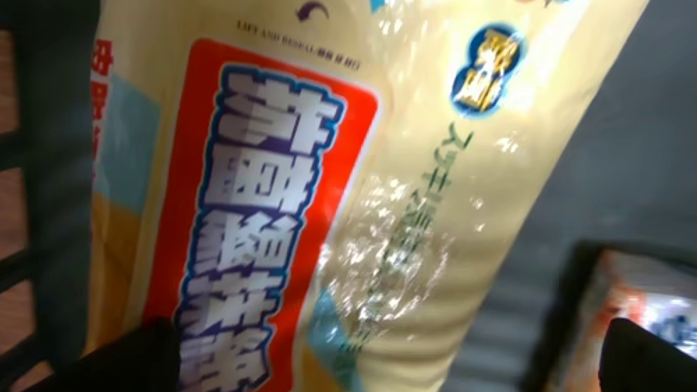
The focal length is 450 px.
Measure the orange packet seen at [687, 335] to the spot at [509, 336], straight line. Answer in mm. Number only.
53
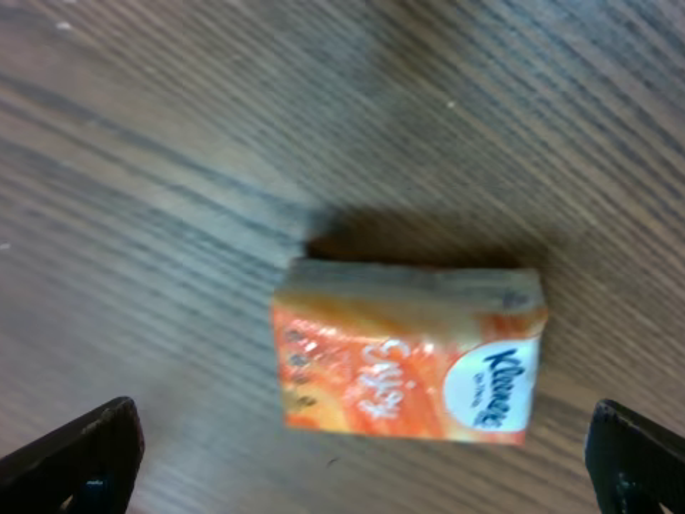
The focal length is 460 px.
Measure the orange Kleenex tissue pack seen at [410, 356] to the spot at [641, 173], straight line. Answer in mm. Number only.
82
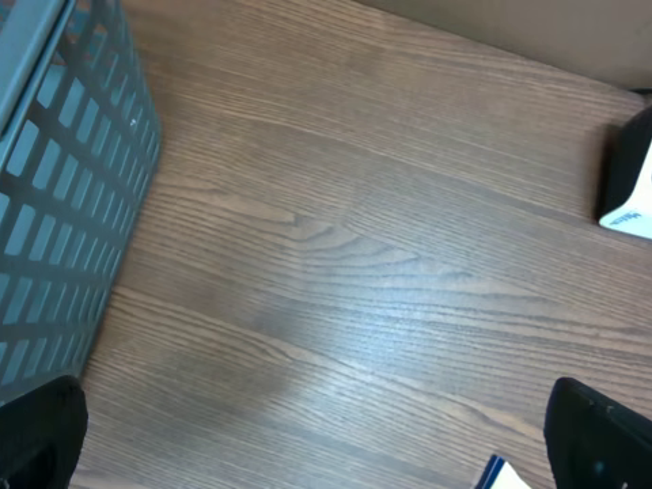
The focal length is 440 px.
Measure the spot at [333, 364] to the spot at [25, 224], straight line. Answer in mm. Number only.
291
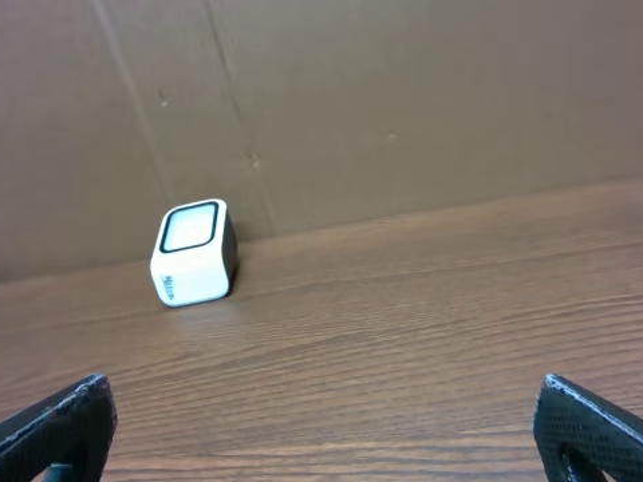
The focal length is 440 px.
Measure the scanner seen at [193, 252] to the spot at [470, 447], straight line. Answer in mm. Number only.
364
